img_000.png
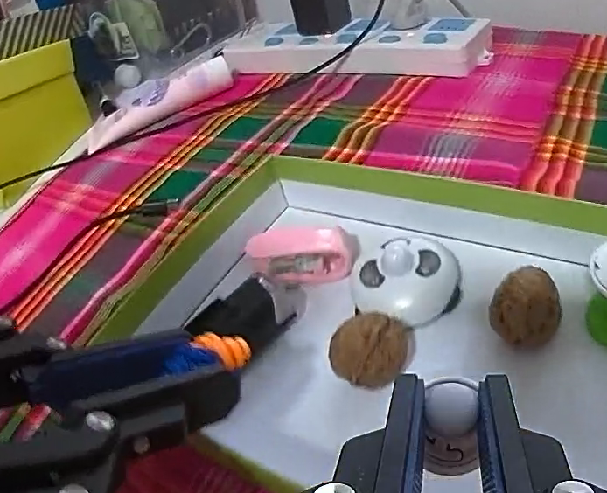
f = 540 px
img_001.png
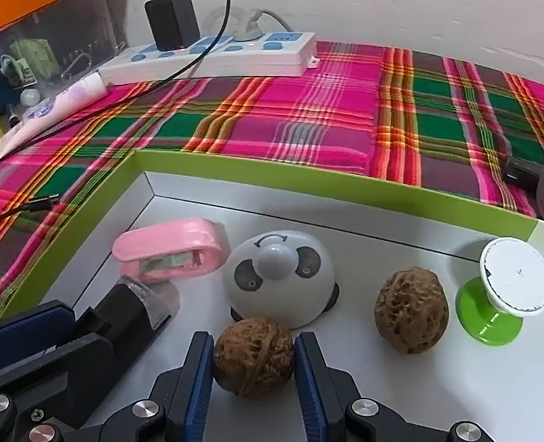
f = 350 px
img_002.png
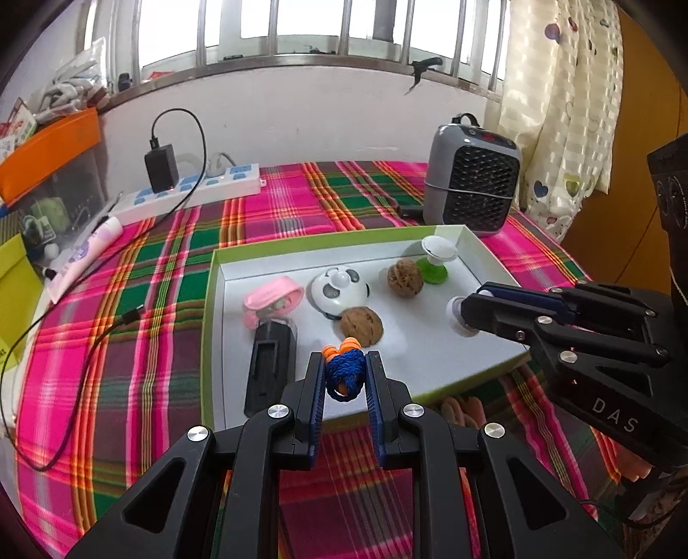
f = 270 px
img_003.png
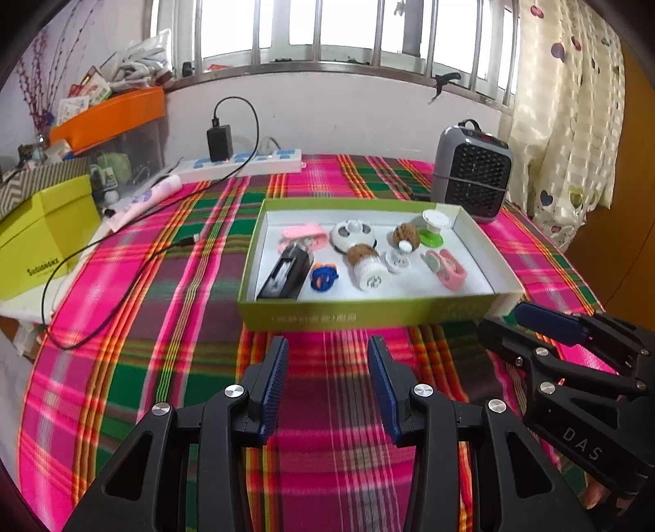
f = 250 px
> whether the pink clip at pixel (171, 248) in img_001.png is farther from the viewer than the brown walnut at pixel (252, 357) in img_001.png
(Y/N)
Y.
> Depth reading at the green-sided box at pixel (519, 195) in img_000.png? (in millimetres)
Its depth is about 208 mm.
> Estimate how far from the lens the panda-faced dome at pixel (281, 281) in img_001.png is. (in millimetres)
Estimated at 128 mm.
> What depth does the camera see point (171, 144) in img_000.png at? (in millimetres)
Estimated at 424 mm.
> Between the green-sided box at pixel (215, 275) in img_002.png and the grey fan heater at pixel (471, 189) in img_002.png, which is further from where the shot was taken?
Probably the grey fan heater.
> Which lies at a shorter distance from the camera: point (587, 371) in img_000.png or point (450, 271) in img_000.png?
Point (587, 371) in img_000.png is in front.
